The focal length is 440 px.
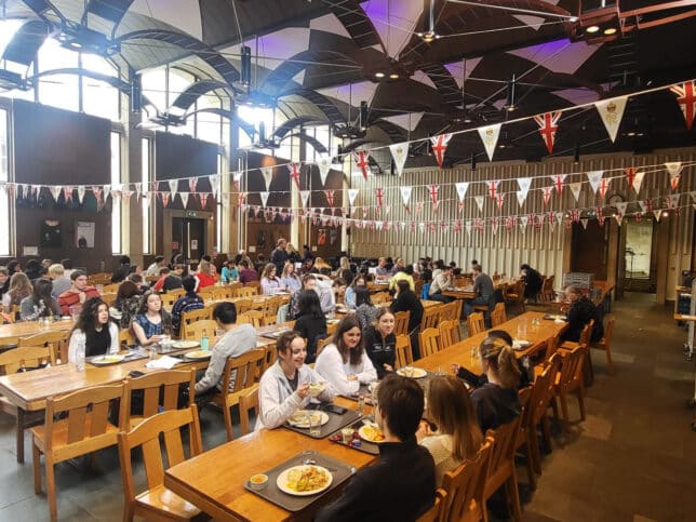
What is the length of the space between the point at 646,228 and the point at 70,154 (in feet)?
63.3

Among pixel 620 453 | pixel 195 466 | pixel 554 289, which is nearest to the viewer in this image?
pixel 195 466

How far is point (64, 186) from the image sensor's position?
1116 cm

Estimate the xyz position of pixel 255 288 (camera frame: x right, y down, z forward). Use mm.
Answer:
(-1941, 567, 9181)

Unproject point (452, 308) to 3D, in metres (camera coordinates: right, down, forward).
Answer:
(1.75, 0.80, 7.37)

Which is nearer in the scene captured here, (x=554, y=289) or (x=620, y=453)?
(x=620, y=453)

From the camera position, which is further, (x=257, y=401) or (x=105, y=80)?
(x=105, y=80)

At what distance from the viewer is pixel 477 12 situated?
6.93 m

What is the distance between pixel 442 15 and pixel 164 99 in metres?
10.1

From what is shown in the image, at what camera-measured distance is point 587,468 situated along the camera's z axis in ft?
12.6

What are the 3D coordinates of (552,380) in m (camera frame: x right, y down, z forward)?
(1.91, 1.12, 4.10)

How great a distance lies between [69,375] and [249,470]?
2253mm

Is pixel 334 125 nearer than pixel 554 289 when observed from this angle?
Yes

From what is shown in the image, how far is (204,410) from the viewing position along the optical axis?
4.73 meters

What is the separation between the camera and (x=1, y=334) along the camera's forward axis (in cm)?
477

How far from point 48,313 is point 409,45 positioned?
6.54 metres

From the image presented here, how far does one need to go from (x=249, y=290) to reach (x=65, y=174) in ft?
23.0

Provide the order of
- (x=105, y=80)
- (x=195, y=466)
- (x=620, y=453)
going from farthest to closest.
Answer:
(x=105, y=80)
(x=620, y=453)
(x=195, y=466)

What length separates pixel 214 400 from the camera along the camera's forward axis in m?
3.96

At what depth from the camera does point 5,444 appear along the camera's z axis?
383 centimetres

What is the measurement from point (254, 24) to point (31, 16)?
431 cm

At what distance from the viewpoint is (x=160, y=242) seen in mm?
14142

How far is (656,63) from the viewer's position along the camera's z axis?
33.7ft
